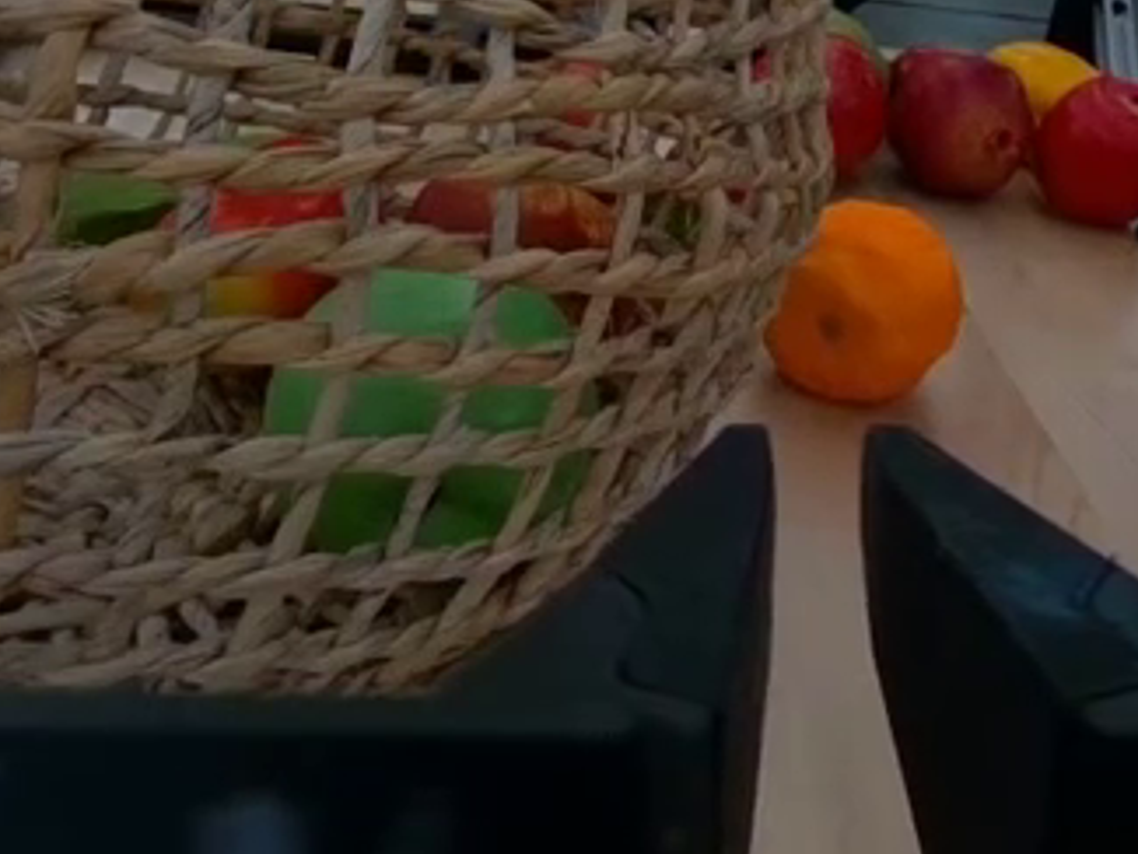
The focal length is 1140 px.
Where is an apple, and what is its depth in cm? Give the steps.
Pixel: (957, 99)
Edges: (961, 54), (961, 197)
Apparent span = 197 - 54 = 143 px
True span ≈ 8.3 cm
Distance = focal length * true span / apparent span = 1140 * 8.3 / 143 = 66.2 cm
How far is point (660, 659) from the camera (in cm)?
6.3
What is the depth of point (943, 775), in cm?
8.2
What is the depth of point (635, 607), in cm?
7.0
